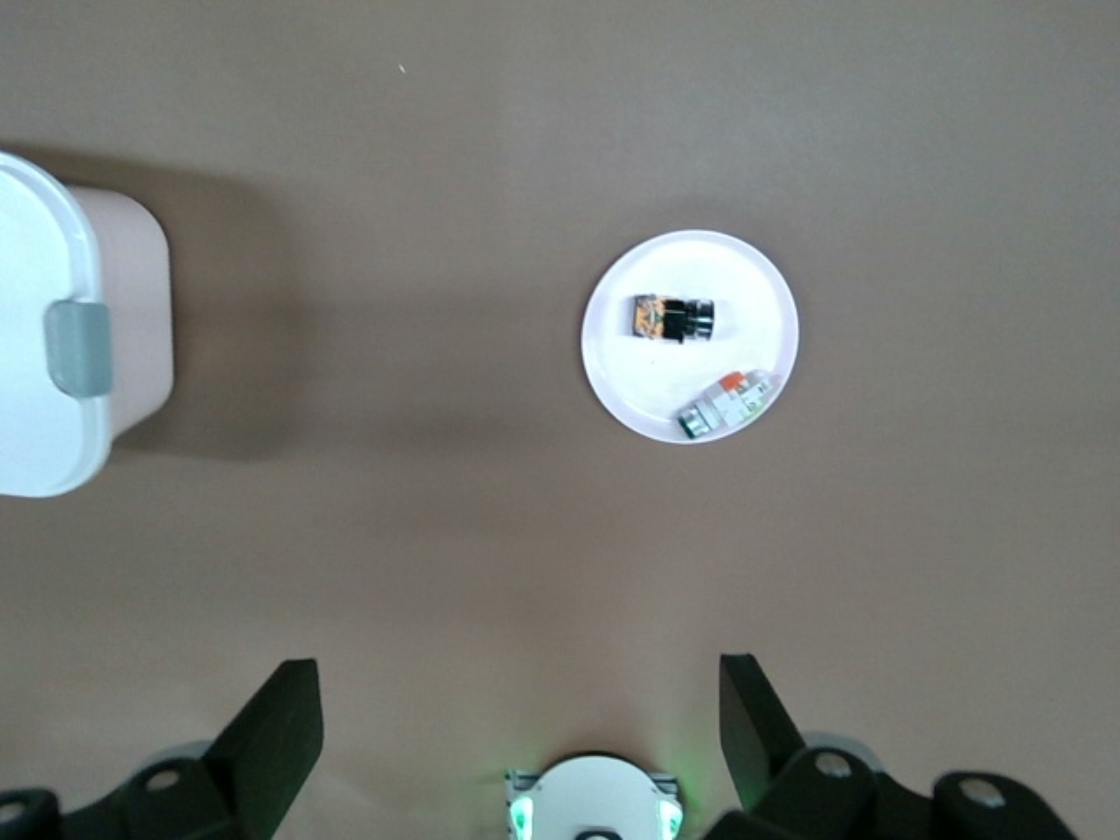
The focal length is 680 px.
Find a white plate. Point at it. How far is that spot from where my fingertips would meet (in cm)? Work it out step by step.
Where the fingertips would meet: at (519, 669), depth ~ 16.4 cm
White plate: at (648, 380), depth ~ 60.6 cm
Ahead = object depth - fingertip depth = 60.6 - 16.4 = 44.2 cm
Right of the fingertips ~ 8.6 cm
Down from the fingertips ~ -9.7 cm
Distance = sqrt(ahead**2 + right**2 + down**2) = sqrt(44.2**2 + 8.6**2 + (-9.7)**2) = 46.1 cm
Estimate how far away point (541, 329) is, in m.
0.60
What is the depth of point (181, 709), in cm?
72.7
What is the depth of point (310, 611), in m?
0.69
